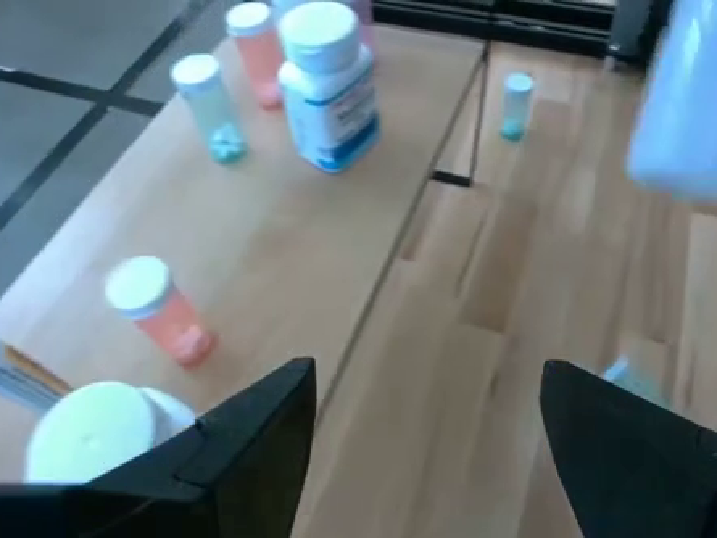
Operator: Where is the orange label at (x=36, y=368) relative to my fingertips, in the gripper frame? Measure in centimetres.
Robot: 17 cm to the left; 5 cm down; 10 cm forward
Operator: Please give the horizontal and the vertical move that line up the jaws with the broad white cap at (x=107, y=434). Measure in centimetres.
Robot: 10 cm to the left; 4 cm down
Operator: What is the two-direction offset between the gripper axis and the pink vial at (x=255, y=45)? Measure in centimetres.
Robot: 10 cm to the left; 9 cm up
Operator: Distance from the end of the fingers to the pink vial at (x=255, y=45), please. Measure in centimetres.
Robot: 29 cm
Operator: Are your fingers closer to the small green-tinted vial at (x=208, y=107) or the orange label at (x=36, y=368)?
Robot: the orange label
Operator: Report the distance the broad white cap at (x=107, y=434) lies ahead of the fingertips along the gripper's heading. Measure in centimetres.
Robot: 4 cm
